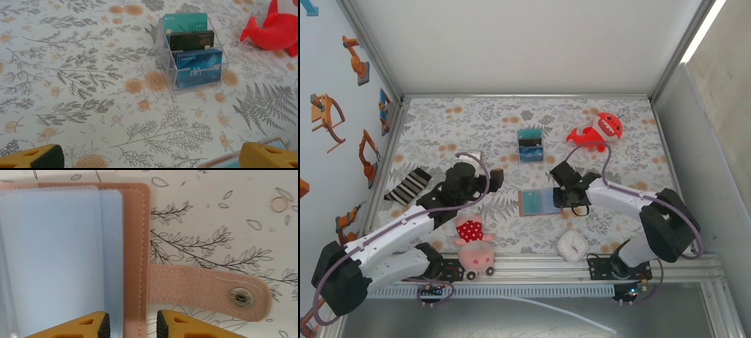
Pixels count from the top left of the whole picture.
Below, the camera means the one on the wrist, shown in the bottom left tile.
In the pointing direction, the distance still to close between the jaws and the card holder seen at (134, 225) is 1.2 inches.
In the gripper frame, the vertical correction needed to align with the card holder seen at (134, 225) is 1.3 inches up.
